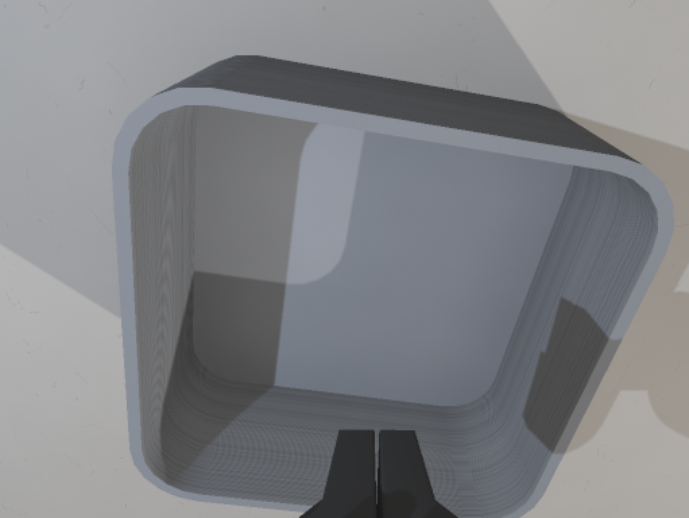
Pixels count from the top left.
what depth is the bin at (368, 281) at
Measure in mm. Format: JSON -> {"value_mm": 226}
what depth is point (681, 281) at
Measure in mm. Format: JSON -> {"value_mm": 225}
what depth is point (545, 238) at
Measure in mm. Format: JSON -> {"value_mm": 213}
what depth is point (482, 513) at
Measure in mm. Format: JSON -> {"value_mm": 209}
what depth is point (535, 72) at
Measure in mm. Format: JSON -> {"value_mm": 183}
